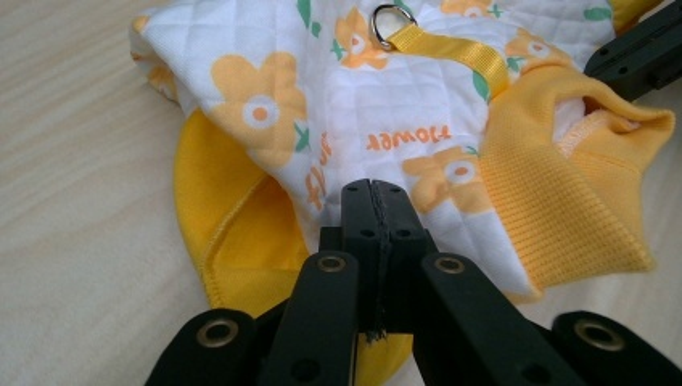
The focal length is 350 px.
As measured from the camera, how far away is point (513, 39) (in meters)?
0.143

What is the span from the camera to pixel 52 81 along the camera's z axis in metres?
0.131

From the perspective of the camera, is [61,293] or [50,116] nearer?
[61,293]

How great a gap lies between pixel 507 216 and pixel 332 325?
6.0 cm

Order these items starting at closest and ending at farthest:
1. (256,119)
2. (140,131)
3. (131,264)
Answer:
(256,119), (131,264), (140,131)

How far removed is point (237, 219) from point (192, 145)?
25 mm

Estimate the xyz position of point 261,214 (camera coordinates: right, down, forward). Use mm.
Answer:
(-22, 6, 98)

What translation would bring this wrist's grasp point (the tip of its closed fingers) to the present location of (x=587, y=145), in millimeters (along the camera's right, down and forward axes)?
(74, -24, 4)

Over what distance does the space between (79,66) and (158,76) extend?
0.128 ft

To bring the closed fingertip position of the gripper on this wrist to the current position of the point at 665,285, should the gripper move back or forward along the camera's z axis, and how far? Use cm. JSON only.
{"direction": "forward", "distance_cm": 2.2}

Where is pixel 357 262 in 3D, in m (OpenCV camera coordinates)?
(0.003, 0.014, 0.070)

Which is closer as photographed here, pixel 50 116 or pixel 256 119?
pixel 256 119

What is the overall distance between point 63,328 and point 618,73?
0.217m

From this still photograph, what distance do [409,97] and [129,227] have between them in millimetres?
101

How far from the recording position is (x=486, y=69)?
123mm

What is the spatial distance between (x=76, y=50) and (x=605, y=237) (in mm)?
190

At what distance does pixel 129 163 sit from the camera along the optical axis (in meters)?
0.121

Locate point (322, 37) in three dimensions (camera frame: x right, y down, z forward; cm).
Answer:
(-0.6, -5.0, 11.2)

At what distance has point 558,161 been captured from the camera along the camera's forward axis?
9.0cm

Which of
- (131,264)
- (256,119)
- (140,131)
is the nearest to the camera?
(256,119)

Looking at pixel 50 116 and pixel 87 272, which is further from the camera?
pixel 50 116

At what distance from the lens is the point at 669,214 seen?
15.3 centimetres

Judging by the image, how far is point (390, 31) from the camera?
0.480 feet

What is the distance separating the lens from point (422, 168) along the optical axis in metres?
0.101

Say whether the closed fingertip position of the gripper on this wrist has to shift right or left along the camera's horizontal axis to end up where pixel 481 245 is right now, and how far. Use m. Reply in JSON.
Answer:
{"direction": "right", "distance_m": 0.026}

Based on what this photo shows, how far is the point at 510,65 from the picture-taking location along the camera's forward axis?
132 mm

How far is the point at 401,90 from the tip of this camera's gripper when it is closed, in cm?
4.4
